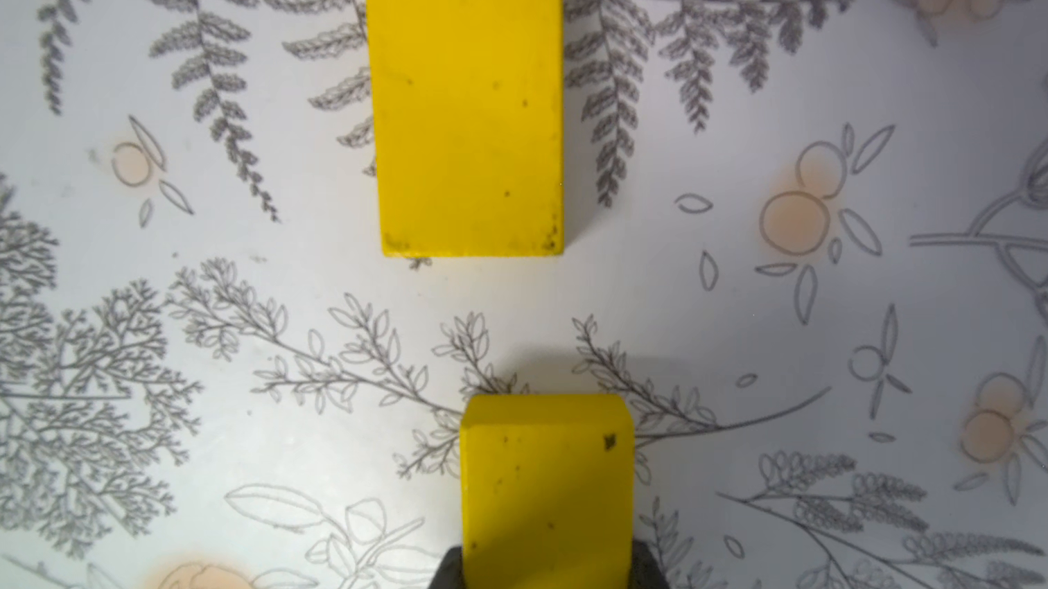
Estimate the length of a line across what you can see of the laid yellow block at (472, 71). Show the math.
Real size: about 3.0 cm
Edges: (371, 72), (564, 71)
Size in pixels = sqrt((564 - 371)^2 + (72 - 71)^2) = 193 px
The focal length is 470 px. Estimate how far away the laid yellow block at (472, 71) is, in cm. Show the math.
Depth = focal length * real size / size in pixels = 470 * 3.0 / 193 = 7.3 cm
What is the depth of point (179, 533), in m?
0.10
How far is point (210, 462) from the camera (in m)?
0.10
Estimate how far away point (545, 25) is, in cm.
7.1
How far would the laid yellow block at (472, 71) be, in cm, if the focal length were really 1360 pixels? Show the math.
Depth = focal length * real size / size in pixels = 1360 * 3.0 / 193 = 21.1 cm
